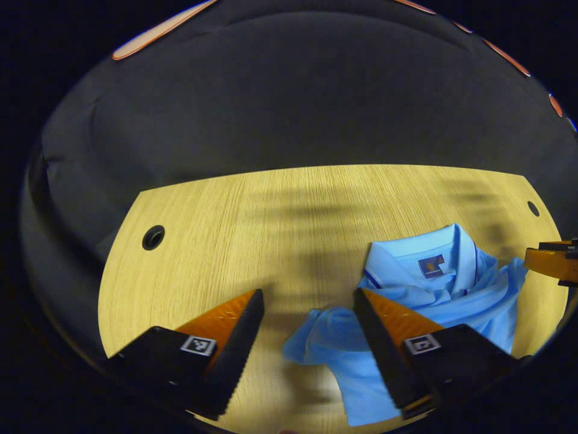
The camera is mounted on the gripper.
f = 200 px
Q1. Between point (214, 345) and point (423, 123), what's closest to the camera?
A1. The nearer one is point (214, 345).

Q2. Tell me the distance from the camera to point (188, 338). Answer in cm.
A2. 6.7 cm or so.

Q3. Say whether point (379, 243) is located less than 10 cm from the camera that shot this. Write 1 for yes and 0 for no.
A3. 0

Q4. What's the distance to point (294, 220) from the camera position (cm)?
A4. I'd estimate 28.1 cm.

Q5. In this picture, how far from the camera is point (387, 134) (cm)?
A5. 25.9 cm from the camera.

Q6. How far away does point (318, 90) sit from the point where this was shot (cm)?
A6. 20.2 cm.

